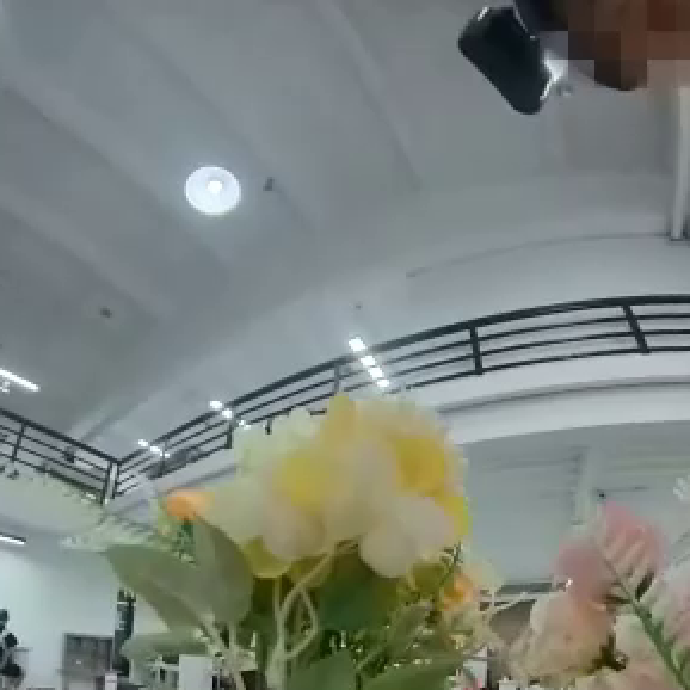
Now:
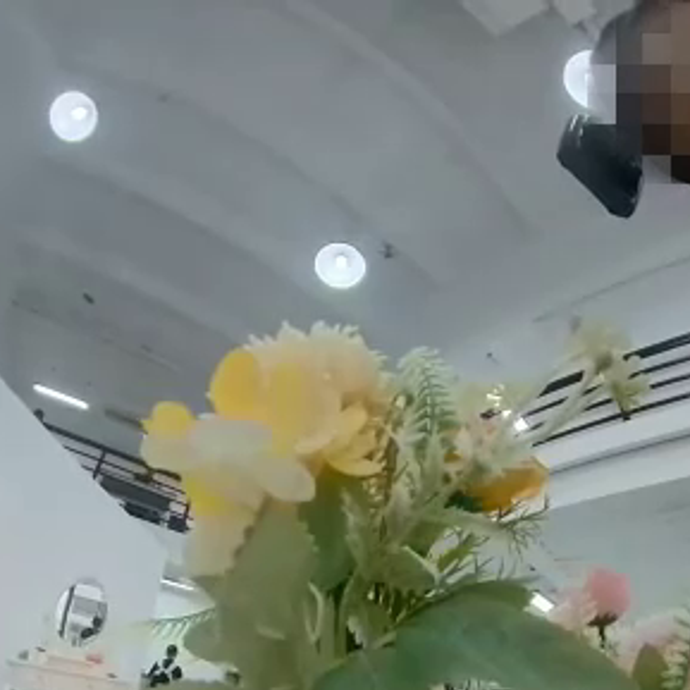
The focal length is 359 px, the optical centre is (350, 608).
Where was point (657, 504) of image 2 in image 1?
[502, 460]
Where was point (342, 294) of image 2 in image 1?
[210, 221]
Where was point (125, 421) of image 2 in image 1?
out of view
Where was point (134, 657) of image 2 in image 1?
out of view
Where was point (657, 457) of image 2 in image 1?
[505, 413]
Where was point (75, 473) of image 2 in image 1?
out of view
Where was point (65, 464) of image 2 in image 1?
out of view
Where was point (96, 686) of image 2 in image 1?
out of view
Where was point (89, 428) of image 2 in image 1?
out of view
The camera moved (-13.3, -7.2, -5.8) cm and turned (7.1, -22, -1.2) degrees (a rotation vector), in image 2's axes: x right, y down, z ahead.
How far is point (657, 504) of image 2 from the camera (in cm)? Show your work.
In image 1: (502, 460)
Lens distortion: too large to triangulate
Depth by eye ≈ 201.7 cm
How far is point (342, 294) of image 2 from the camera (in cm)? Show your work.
In image 1: (210, 221)
Lens distortion: too large to triangulate
Depth by eye ≈ 377.8 cm
